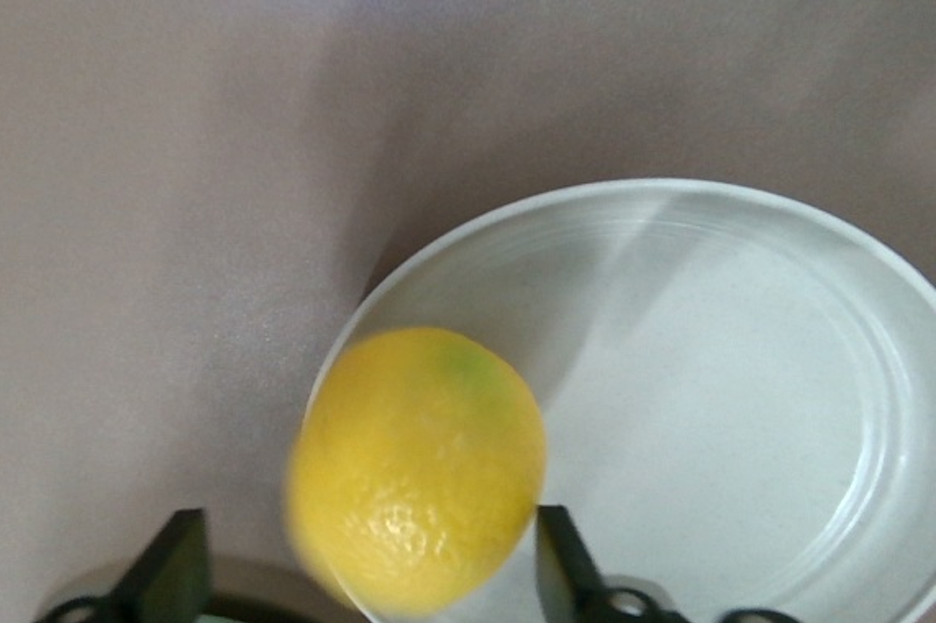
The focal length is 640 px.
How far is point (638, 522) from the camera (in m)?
0.230
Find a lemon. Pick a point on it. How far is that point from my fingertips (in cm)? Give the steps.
Where the fingertips would meet: pixel (373, 522), depth ≈ 16.4 cm
Lemon: pixel (417, 468), depth ≈ 14.9 cm
Forward = object depth − fingertip depth = 14.9 − 16.4 = -1.5 cm
Right of the fingertips ≈ 1.1 cm
Down from the fingertips ≈ -1.8 cm
Straight-line distance = √(forward² + right² + down²) = √((-1.5)² + 1.1² + (-1.8)²) = 2.6 cm
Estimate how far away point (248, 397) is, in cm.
23.1
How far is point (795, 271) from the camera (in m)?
0.181
